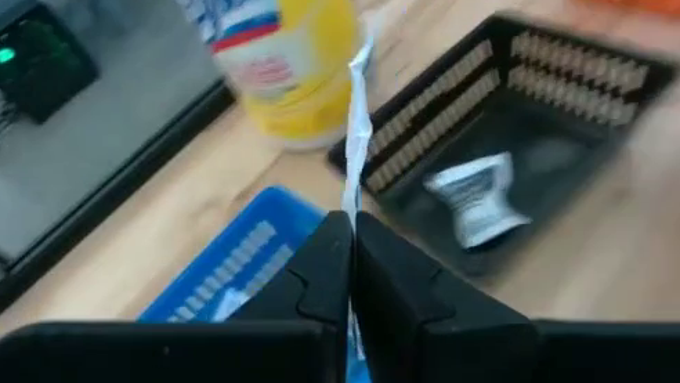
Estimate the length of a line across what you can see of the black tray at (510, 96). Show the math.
Real size ~ 15.4 cm
Opposite edges: (398, 222), (602, 43)
Size in pixels = sqrt((602 - 398)**2 + (222 - 43)**2) = 271 px
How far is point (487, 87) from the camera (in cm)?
31.2
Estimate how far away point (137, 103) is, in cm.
222.7
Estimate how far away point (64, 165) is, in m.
2.076
